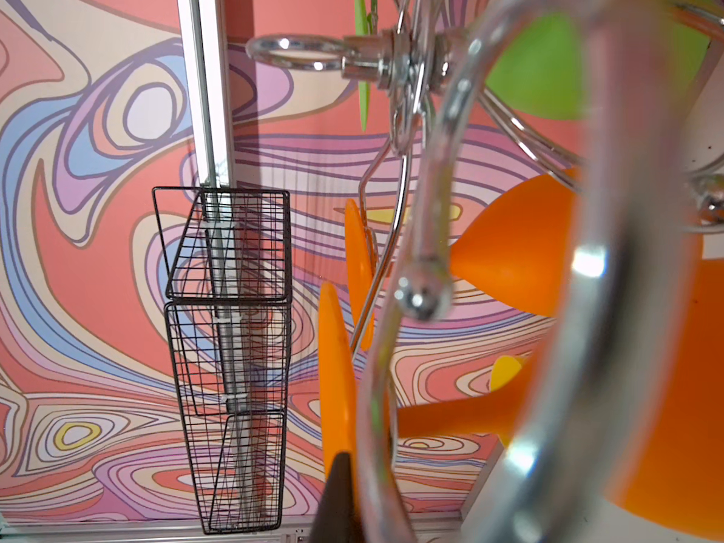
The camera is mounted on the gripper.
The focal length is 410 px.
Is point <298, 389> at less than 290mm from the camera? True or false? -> False
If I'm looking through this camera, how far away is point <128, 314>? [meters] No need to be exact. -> 0.56m
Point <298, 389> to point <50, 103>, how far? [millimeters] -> 490mm
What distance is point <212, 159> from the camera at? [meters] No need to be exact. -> 0.38m
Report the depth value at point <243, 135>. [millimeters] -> 412mm
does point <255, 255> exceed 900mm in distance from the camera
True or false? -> False
